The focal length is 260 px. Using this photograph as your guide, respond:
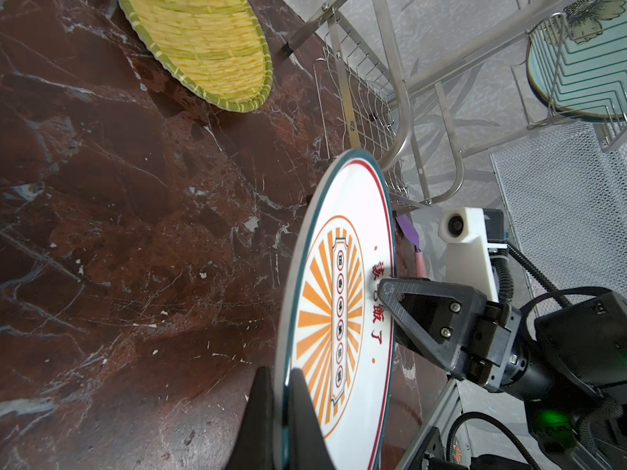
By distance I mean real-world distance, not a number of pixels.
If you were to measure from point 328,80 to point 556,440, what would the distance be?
54.7 centimetres

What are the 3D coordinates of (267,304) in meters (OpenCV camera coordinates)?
(-0.049, 0.068, 0.274)

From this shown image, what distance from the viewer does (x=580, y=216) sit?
59.0cm

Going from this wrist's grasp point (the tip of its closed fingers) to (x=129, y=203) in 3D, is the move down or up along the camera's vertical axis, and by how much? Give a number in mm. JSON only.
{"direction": "up", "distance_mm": 73}

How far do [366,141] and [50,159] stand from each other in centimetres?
54.6

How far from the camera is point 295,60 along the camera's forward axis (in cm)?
42.8

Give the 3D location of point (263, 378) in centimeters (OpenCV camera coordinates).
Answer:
(-1.7, 4.3, 8.4)

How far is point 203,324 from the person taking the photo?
0.701 feet

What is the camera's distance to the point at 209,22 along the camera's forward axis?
10.99 inches

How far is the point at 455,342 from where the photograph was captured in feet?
0.727

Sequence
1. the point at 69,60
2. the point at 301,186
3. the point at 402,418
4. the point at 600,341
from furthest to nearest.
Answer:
the point at 402,418 → the point at 301,186 → the point at 600,341 → the point at 69,60

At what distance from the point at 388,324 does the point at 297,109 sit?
311 mm

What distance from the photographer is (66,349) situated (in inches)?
5.63

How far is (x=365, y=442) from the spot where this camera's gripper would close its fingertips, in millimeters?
123

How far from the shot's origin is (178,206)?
216 mm

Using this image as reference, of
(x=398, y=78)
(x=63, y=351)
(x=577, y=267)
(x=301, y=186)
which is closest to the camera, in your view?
(x=63, y=351)

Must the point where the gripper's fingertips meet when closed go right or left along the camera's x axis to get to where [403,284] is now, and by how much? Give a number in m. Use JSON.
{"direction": "right", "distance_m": 0.082}

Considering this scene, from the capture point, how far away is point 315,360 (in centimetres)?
12.7

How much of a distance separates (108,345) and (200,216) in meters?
0.114

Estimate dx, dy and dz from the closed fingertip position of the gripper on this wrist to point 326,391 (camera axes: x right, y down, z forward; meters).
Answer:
(0.016, 0.025, 0.044)

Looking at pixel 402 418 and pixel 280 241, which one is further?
pixel 402 418

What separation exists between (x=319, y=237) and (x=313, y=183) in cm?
27.0

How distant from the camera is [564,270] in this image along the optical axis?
0.594m

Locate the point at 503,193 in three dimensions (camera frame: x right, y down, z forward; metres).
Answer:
(0.385, -0.080, 0.584)

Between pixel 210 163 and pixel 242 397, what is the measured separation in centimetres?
20.6

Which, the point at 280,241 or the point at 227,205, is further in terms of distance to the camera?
the point at 280,241

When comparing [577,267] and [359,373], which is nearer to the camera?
[359,373]
